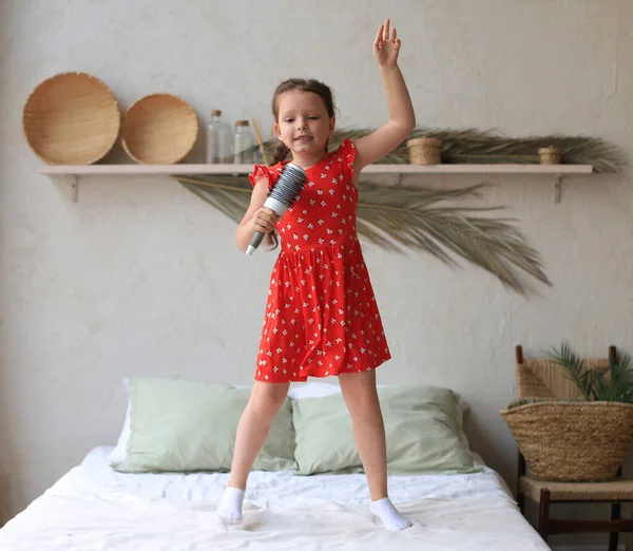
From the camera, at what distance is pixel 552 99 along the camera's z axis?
353 centimetres

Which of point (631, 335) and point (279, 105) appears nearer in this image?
point (279, 105)

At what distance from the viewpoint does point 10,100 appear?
11.7ft

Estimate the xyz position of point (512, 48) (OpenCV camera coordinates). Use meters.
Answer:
(0.77, -0.90, 3.52)

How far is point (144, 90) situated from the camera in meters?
3.55

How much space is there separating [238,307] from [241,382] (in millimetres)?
300

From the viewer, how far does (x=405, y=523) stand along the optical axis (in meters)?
2.38

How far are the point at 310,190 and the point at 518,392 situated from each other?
152 cm

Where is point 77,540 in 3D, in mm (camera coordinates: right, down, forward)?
(-601, 668, 2246)

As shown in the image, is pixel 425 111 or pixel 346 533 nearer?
pixel 346 533

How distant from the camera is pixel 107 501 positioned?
2643mm

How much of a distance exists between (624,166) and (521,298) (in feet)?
2.16

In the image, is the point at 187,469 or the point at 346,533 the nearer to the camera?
the point at 346,533

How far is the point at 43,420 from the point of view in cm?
360

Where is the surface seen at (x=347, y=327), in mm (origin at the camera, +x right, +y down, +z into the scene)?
(83, 139, 2379)

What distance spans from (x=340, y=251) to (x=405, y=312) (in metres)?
1.22

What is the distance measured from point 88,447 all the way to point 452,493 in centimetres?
156

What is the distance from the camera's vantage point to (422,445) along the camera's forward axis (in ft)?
10.2

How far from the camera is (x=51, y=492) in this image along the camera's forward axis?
2.79m

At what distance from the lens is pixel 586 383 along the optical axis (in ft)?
11.2

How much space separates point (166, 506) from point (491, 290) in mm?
1603
